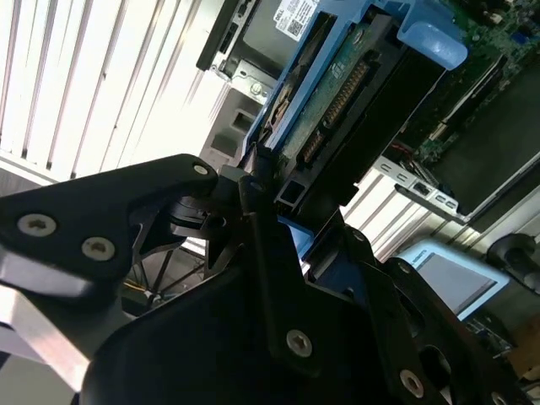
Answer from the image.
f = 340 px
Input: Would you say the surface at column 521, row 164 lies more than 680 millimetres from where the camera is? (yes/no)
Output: No
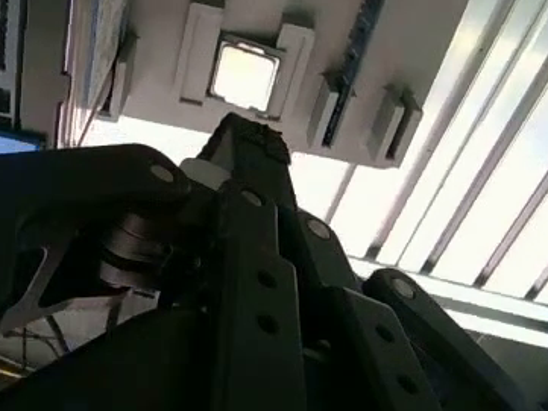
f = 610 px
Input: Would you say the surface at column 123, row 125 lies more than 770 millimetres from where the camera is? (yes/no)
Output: No
